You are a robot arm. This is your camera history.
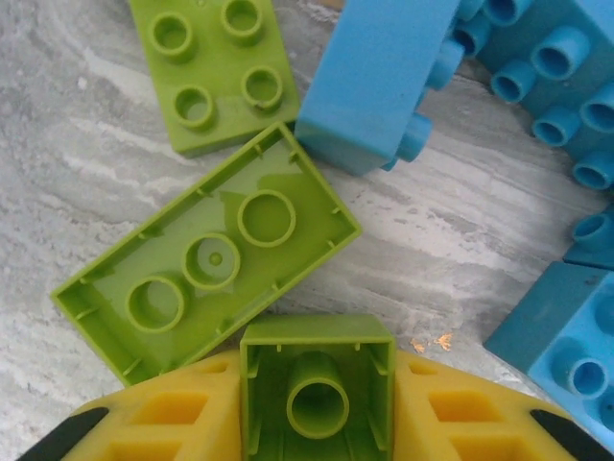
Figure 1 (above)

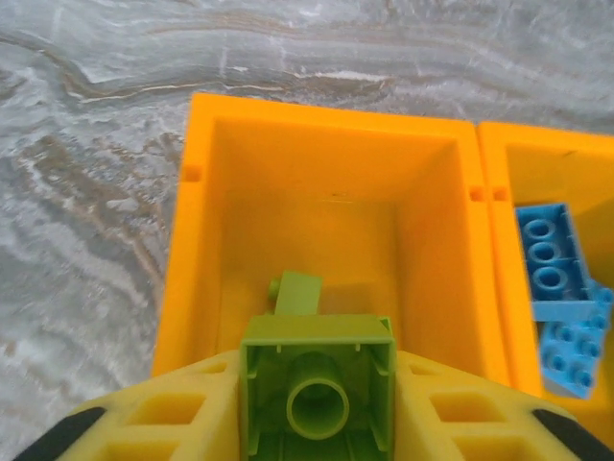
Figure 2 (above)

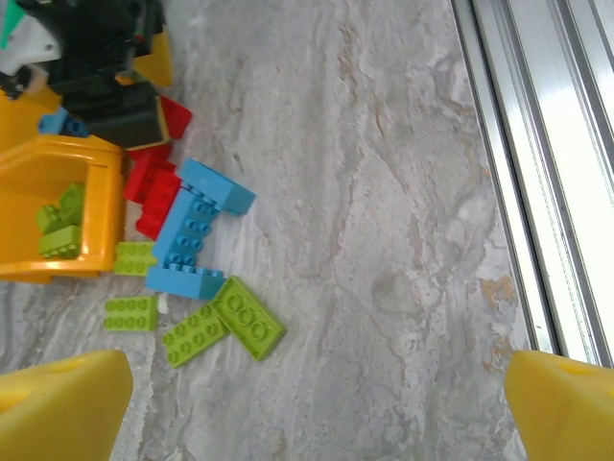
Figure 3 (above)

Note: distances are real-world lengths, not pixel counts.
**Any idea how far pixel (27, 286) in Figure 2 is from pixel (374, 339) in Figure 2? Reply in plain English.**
Best guess: 194 millimetres.

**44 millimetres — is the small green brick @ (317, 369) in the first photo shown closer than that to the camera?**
no

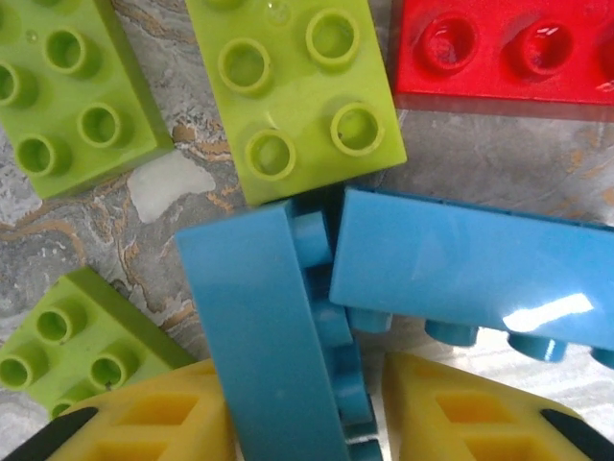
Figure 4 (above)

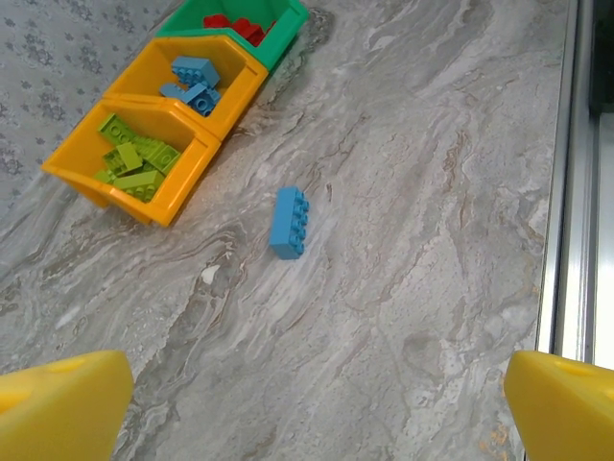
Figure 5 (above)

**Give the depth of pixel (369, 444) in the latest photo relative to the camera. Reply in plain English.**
Close to 264 millimetres.

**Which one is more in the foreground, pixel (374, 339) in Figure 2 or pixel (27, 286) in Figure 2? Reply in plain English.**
Should be pixel (374, 339) in Figure 2.

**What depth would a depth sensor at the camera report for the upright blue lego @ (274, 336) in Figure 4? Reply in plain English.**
The camera is 63 millimetres from the upright blue lego @ (274, 336) in Figure 4.

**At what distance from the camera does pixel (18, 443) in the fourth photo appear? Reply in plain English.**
I'd say 107 millimetres.

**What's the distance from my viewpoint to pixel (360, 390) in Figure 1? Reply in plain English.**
Depth: 87 millimetres.

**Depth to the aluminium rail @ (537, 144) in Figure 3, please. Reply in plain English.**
Roughly 227 millimetres from the viewpoint.

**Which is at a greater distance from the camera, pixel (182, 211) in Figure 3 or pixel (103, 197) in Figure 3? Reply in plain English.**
Pixel (103, 197) in Figure 3.

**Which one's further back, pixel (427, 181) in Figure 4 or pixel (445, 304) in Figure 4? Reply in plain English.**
It would be pixel (427, 181) in Figure 4.

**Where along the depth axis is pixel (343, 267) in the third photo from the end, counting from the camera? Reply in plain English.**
Estimated at 270 millimetres.

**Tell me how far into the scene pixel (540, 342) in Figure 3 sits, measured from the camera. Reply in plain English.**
207 millimetres, roughly.

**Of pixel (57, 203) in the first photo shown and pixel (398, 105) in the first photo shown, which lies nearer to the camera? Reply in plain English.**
Pixel (398, 105) in the first photo shown, I think.

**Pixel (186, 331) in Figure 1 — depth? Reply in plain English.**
The camera is 90 millimetres from pixel (186, 331) in Figure 1.

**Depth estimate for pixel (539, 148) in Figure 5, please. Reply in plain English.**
Pixel (539, 148) in Figure 5 sits about 339 millimetres away.

